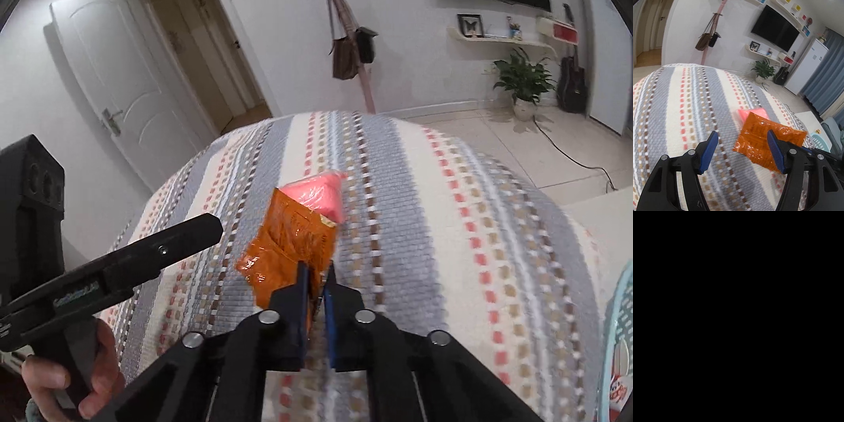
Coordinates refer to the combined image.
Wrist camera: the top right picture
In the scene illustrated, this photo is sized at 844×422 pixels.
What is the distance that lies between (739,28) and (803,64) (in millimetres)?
1728

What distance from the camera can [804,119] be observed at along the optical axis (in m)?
0.99

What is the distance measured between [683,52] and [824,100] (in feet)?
10.60

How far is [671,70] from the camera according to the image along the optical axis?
209mm

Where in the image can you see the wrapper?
(764, 143)

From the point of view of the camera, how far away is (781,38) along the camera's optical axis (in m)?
1.50

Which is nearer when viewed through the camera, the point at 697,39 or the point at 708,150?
the point at 708,150

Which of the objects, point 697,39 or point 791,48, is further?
point 791,48

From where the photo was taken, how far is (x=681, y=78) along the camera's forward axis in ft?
0.66

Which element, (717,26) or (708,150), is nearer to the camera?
(708,150)

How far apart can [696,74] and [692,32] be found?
1389 mm

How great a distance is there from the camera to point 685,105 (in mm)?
166

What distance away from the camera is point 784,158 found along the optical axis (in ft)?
0.22

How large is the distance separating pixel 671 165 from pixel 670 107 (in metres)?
0.12

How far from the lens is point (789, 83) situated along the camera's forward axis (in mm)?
2345

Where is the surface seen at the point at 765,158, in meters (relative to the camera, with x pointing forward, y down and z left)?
(0.140, 0.086, -0.044)

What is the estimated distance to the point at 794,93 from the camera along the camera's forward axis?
2432 millimetres

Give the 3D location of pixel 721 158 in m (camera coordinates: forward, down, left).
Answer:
(0.132, 0.078, 0.025)
